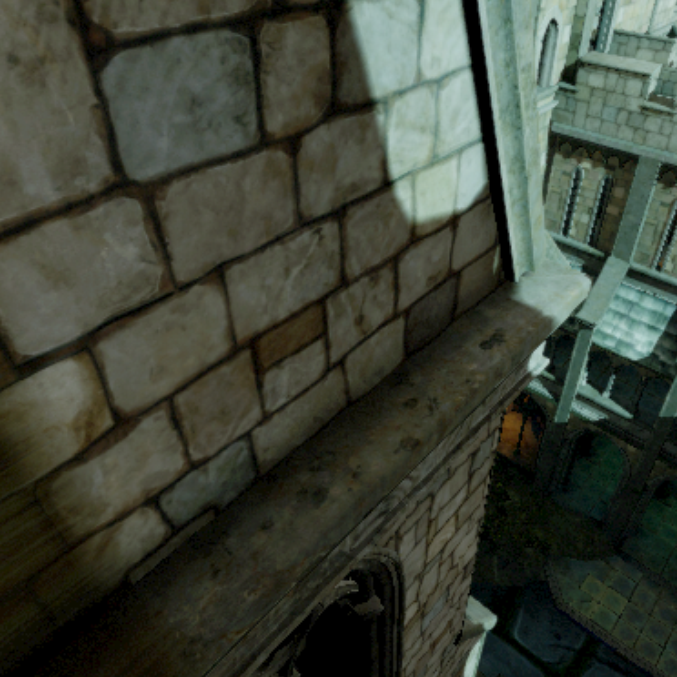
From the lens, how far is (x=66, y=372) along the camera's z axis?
1.59 meters

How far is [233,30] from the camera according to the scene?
148cm

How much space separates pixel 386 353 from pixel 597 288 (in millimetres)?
17336

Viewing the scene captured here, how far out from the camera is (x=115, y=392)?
173 cm

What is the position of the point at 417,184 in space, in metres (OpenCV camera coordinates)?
(0.33, -0.63, 2.35)

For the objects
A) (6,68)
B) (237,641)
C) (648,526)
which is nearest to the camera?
(6,68)

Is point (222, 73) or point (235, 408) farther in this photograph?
point (235, 408)

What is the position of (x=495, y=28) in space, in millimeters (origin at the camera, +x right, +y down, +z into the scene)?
(602, -1179, 2138)

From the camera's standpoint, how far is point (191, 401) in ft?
6.43

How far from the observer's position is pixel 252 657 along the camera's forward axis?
2.58m

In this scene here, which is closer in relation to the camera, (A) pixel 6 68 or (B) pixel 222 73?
(A) pixel 6 68

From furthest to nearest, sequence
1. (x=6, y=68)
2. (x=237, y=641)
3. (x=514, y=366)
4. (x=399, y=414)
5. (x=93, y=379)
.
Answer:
(x=514, y=366), (x=399, y=414), (x=237, y=641), (x=93, y=379), (x=6, y=68)

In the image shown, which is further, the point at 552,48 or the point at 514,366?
the point at 552,48

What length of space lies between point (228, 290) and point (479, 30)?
1325 mm

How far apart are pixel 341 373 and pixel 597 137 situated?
16890mm

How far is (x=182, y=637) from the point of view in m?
1.99

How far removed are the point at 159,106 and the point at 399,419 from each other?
5.54ft

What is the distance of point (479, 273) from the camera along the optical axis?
3117mm

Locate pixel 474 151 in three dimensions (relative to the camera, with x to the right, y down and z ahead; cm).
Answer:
(61, -84, 254)

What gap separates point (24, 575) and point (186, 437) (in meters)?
0.58

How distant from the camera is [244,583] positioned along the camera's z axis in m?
2.12

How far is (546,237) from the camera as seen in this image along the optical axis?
364cm

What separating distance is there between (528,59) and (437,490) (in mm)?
2992
